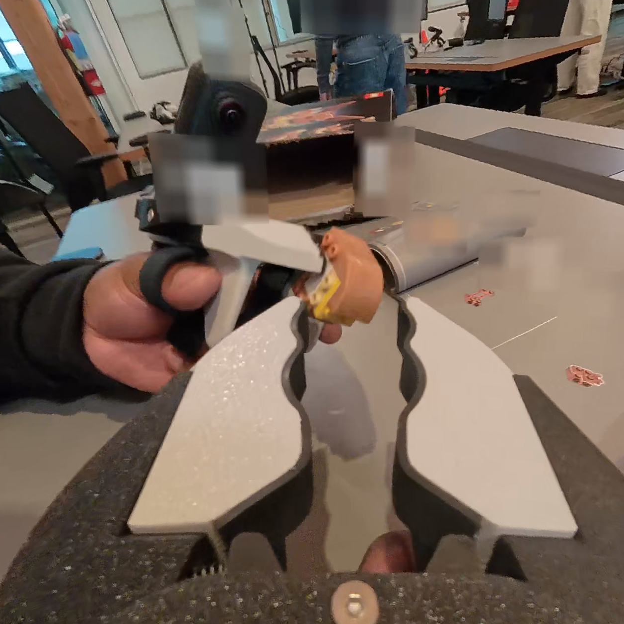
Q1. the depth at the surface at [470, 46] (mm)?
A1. 2766

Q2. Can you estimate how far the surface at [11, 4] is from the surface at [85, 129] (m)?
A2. 0.610

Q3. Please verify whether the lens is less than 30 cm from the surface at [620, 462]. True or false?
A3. true

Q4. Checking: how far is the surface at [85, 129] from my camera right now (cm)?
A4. 263.3

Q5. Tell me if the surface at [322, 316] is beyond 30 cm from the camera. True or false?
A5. false

